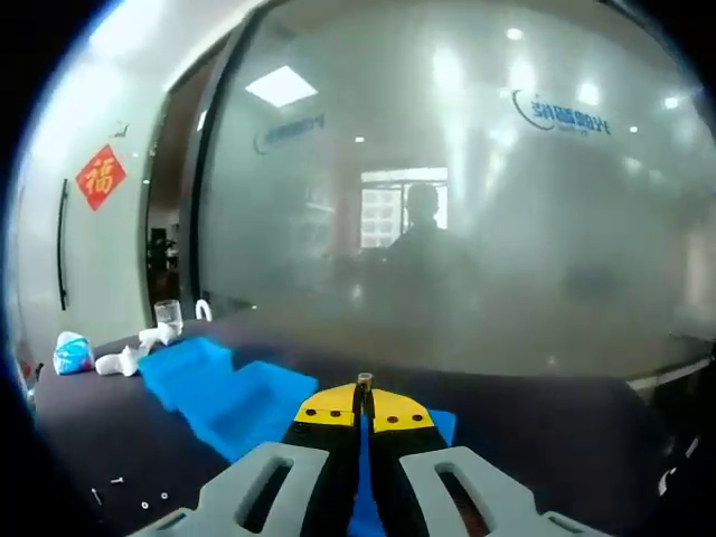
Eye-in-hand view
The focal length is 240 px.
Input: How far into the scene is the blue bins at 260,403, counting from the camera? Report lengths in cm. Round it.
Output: Measured from the camera, the blue bins at 260,403 is 30 centimeters away.
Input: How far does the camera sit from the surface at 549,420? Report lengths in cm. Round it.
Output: In this image, the depth of the surface at 549,420 is roughly 22 centimeters.
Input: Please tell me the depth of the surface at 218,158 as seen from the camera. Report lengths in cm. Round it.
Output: The surface at 218,158 appears at a camera distance of 60 centimeters.
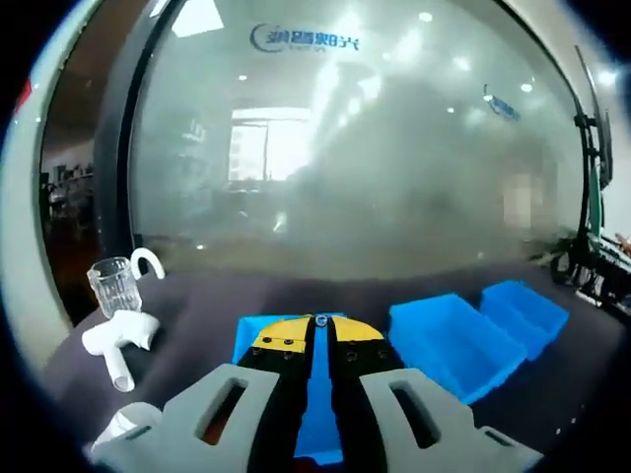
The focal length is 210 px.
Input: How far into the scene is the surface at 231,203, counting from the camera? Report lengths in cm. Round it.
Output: Measured from the camera, the surface at 231,203 is 38 centimeters away.
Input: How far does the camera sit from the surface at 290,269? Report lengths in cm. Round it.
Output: In this image, the depth of the surface at 290,269 is roughly 43 centimeters.
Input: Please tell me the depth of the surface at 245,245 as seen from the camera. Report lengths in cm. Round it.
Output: The surface at 245,245 appears at a camera distance of 41 centimeters.
